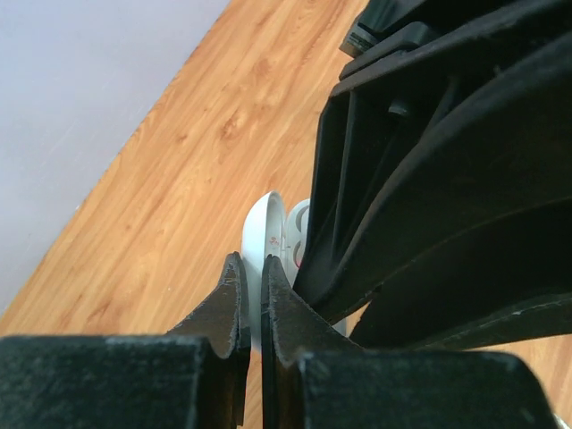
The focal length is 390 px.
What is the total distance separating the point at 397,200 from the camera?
73 millimetres

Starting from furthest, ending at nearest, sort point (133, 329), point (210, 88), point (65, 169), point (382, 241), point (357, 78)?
point (210, 88) → point (65, 169) → point (133, 329) → point (357, 78) → point (382, 241)

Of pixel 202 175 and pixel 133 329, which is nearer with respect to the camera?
pixel 133 329

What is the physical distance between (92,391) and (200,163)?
50.9 cm

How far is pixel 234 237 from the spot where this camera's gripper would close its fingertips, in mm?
313

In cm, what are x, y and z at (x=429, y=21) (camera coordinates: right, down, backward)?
(3.5, -4.7, -9.6)

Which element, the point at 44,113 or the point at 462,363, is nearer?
the point at 462,363

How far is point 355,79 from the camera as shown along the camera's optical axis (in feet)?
0.35

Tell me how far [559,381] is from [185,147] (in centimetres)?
48.6

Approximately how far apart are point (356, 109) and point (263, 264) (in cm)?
6.0

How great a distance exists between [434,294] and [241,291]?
5.4 centimetres

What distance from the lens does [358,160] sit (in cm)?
10.7

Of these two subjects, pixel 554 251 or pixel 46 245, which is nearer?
pixel 554 251

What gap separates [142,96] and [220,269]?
1.016 feet

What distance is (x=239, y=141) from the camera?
524 millimetres

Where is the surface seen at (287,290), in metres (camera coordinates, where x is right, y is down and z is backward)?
(0.000, 0.021, -0.107)

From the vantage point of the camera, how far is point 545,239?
89mm

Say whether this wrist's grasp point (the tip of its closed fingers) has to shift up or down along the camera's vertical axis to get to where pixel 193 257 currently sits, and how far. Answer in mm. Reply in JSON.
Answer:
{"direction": "down", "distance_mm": 33}

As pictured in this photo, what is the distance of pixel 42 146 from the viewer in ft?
1.51

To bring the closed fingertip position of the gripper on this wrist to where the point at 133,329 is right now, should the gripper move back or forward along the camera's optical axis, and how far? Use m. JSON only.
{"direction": "forward", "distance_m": 0.280}

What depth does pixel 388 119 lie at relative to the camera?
10.5cm

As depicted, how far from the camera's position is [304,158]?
488 mm

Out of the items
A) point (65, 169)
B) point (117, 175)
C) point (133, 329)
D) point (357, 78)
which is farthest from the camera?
point (117, 175)

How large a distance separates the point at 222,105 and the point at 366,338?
1.621 ft

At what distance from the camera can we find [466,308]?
0.10m

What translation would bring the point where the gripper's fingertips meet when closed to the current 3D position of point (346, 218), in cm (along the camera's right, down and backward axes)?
(2.8, -1.8, 4.0)

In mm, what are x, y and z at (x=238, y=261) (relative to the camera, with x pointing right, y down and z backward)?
(-17, 16, -133)
